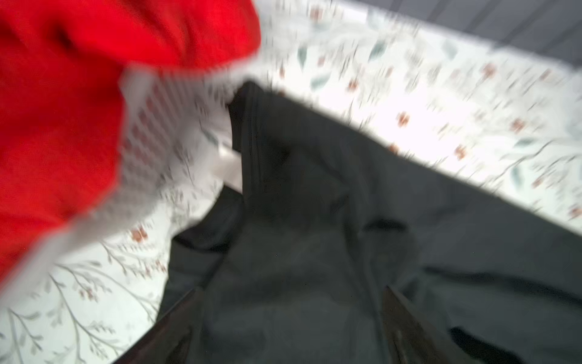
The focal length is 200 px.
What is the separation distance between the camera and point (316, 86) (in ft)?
0.819

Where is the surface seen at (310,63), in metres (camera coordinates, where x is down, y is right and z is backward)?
(-0.138, 0.024, -0.256)

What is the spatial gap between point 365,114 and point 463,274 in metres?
0.183

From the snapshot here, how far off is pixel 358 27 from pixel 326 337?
1.129 ft

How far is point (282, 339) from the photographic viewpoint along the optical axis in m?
0.186

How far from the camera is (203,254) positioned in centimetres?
19.1

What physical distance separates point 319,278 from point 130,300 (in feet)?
0.567

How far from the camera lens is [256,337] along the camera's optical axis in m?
0.184

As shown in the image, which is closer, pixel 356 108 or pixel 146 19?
pixel 146 19

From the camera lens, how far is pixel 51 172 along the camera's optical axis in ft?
0.236

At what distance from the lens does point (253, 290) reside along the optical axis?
18.8cm

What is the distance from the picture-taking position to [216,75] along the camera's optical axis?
243 mm

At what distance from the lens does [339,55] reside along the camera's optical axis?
26.2 cm

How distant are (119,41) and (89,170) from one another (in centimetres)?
5.3

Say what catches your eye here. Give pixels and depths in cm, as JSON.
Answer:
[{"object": "red t-shirt", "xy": [62, 94], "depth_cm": 7.8}]

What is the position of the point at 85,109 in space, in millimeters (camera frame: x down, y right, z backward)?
(-27, -82, -82)

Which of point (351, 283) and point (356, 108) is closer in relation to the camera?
point (351, 283)

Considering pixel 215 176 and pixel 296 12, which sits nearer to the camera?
pixel 215 176
